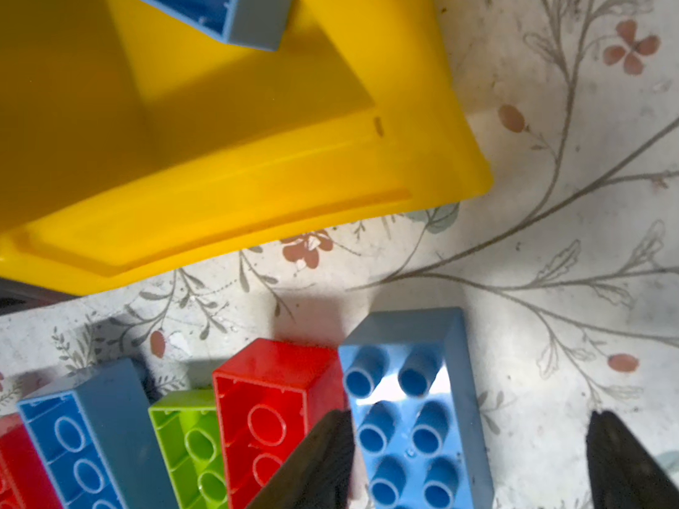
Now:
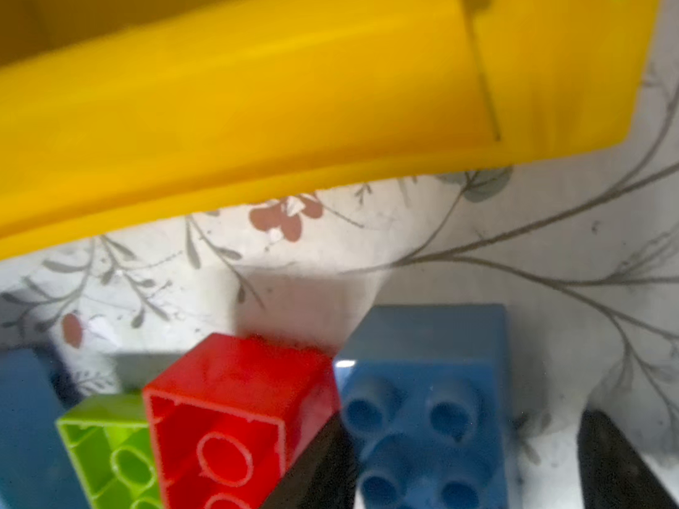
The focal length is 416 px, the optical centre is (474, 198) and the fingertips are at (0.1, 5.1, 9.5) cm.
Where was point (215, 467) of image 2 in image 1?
[260, 432]
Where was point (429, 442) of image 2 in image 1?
[405, 405]
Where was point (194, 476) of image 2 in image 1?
[245, 440]
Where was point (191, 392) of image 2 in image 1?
[244, 374]
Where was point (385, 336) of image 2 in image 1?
[374, 331]
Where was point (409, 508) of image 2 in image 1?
[394, 456]
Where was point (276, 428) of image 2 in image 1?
[301, 396]
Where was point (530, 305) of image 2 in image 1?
[480, 307]
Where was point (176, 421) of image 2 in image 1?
[233, 396]
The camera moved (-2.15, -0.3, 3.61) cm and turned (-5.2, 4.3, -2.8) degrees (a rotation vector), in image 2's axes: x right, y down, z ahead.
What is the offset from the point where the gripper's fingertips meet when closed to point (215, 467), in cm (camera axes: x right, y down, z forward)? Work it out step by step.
Match in image 1: (260, 432)
Lens distortion: small
Corrected for the turn = (260, 432) rotated by (5.2, -4.3, 2.8) degrees = (219, 382)
Shift in y = 382 − 467 = -85 px
Pixels from centre = 382 − 198 = 184 px
Depth = (focal length × move down − pixels from centre × move ahead) / shift = (416 × (-0.3) − 184 × 3.61) / (-85) = (-124.8 − 664.24) / (-85) = -789.04 / (-85) = 9.3 cm
Right of the camera ≈ -5.8 cm
Down from the camera ≈ 5.6 cm
From the fingertips = (right, down, depth) − fingertips = (-5.8, 5.6, 9.3) − (0.1, 5.1, 9.5) = (-5.9, 0.5, -0.2) cm
Would the fingertips close on that exact spot? no
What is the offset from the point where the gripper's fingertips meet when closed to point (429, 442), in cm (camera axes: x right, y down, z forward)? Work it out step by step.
Match in image 1: (405, 405)
Lens distortion: small
Corrected for the turn = (405, 405) rotated by (5.2, -4.3, 2.8) degrees = (367, 358)
Shift in y = 358 − 442 = -84 px
Pixels from centre = 358 − 198 = 160 px
Depth = (focal length × move down − pixels from centre × move ahead) / shift = (416 × (-0.3) − 160 × 3.61) / (-84) = (-124.8 − 577.6) / (-84) = -702.4 / (-84) = 8.4 cm
Right of the camera ≈ -0.9 cm
Down from the camera ≈ 4.6 cm
From the fingertips = (right, down, depth) − fingertips = (-0.9, 4.6, 8.4) − (0.1, 5.1, 9.5) = (-1.0, -0.5, -1.1) cm
Would the fingertips close on that exact spot? yes
